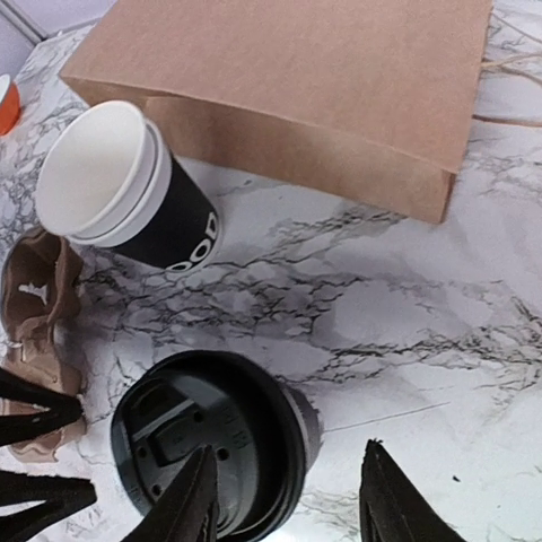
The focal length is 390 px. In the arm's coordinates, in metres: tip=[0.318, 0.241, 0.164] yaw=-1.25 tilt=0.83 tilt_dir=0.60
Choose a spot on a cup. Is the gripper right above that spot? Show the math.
Cup: at (114, 191)
Going straight down, the gripper lands at: (355, 423)
Offset right in the image ≈ -0.098 m
Offset up in the image ≈ 0.116 m
Image right, in the arm's axes = (cos(yaw), sin(yaw)) = (cos(-1.25), sin(-1.25)) = (0.315, -0.949)
Image up, in the arm's axes = (-sin(yaw), cos(yaw)) = (0.949, 0.315)
Move = offset right × image right + offset up × image up = -0.098 × (0.315, -0.949) + 0.116 × (0.949, 0.315) = (0.079, 0.130) m
New position = tip + move = (0.318, 0.241) + (0.079, 0.130) = (0.397, 0.371) m
Distance to move = √(0.079² + 0.130²) = 0.152 m
Lined up (within 0.02 m)? 0.152 ≥ 0.02, so no
